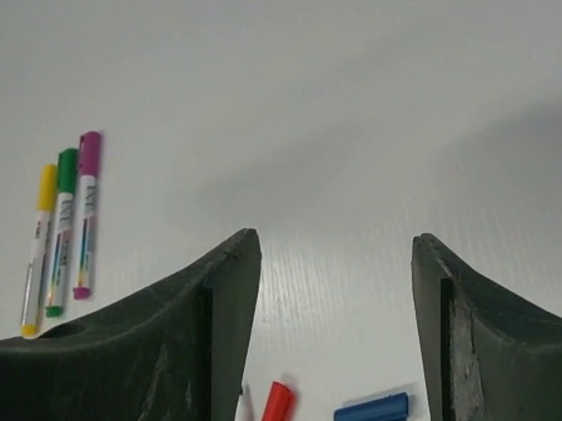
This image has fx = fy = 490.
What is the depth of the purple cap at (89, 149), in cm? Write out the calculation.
Real size ~ 3.7 cm
Edges: (88, 174), (90, 131)
Apparent size = sqrt((90 - 88)**2 + (174 - 131)**2) = 43 px
Depth = focal length * real size / apparent size = 490 * 3.7 / 43 = 42.2 cm
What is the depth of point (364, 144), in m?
0.318
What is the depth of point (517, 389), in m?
0.057
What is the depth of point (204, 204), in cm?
35.1
